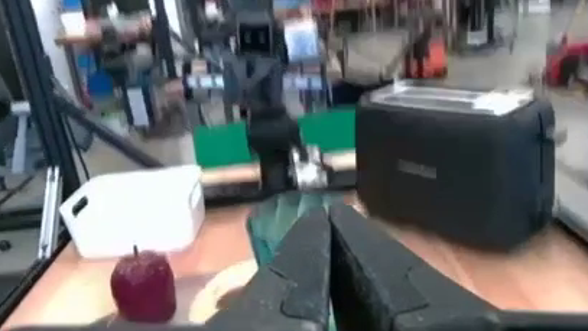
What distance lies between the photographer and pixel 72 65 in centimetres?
424.6

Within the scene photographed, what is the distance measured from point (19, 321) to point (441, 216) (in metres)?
0.544

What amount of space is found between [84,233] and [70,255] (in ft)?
0.225

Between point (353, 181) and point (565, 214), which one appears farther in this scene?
point (353, 181)

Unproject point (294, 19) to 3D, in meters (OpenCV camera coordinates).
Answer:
(-0.003, -0.724, 2.311)

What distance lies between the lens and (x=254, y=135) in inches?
30.04

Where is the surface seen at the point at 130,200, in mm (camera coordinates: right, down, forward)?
(-263, 55, 745)

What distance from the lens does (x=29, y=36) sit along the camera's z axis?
0.719m

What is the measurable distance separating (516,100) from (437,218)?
0.174 metres

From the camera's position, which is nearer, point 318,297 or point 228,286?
point 318,297

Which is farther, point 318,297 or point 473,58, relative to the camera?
point 473,58

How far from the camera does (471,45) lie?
5036mm

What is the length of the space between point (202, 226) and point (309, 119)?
1.290m

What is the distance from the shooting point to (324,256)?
0.079 m

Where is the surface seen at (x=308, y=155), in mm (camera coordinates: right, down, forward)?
(26, -20, 911)

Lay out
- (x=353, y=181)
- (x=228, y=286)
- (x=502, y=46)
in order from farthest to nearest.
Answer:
(x=502, y=46)
(x=353, y=181)
(x=228, y=286)

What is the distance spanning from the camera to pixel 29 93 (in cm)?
74.3

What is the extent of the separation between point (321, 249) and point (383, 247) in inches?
0.42

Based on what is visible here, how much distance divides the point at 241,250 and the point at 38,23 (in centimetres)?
49.7

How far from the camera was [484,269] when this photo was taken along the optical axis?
22.29 inches

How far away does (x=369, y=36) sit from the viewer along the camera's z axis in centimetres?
507.0

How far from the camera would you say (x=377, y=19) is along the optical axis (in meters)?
5.010

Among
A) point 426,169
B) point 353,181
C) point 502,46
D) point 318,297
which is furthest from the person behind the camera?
point 502,46
